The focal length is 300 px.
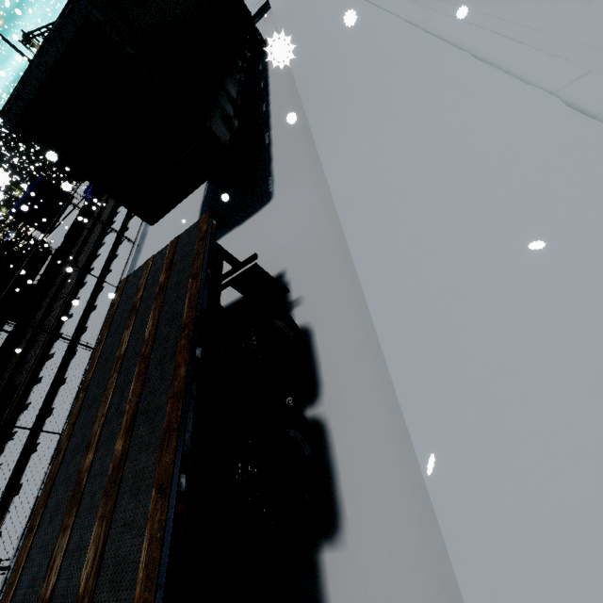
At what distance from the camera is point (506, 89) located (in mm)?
3508

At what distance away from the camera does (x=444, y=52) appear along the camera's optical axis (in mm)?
4652

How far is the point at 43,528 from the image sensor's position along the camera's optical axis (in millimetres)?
2662

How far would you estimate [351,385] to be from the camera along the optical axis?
3.36 meters

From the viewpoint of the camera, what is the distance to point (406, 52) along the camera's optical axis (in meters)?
5.35

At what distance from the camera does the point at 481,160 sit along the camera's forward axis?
3.22 meters

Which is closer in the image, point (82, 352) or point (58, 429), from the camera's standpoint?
point (58, 429)

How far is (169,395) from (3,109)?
238 inches

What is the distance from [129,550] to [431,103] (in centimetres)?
573

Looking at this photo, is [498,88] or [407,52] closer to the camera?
[498,88]

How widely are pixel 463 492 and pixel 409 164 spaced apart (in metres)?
3.56

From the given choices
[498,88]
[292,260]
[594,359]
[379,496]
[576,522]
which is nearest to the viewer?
[576,522]

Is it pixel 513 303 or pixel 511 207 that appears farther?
pixel 511 207

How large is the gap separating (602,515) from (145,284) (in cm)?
471

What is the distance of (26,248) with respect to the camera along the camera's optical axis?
1046 inches

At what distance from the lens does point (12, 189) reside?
61438 mm

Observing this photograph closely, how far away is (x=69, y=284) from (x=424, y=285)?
1494 centimetres

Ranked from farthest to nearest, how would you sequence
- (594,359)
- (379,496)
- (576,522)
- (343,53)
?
1. (343,53)
2. (379,496)
3. (594,359)
4. (576,522)

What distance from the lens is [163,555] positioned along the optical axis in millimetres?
1774

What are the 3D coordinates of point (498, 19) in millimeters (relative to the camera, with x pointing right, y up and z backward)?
(2982, 4263, -4555)

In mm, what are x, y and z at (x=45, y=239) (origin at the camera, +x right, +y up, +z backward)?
(-26156, 6310, -30828)

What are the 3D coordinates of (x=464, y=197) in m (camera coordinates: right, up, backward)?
(1.69, 1.08, -3.13)

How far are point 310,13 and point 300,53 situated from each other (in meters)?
3.36
